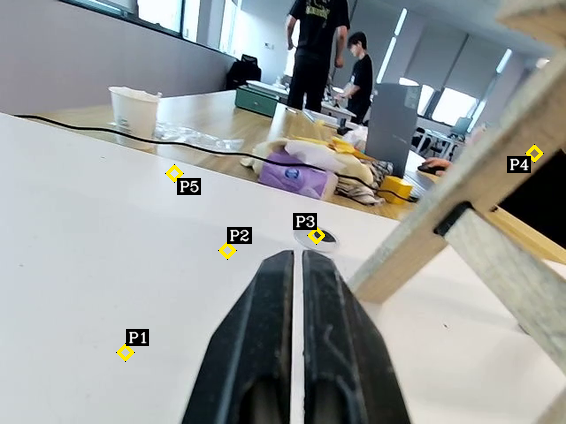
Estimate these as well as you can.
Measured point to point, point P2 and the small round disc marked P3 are 12 centimeters apart.
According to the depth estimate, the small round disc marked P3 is 33 centimeters from the camera.
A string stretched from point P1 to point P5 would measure 27 centimeters.
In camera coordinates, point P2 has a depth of 26 centimeters.
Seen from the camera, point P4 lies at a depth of 14 centimeters.
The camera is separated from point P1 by 15 centimeters.
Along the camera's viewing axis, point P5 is 37 centimeters out.
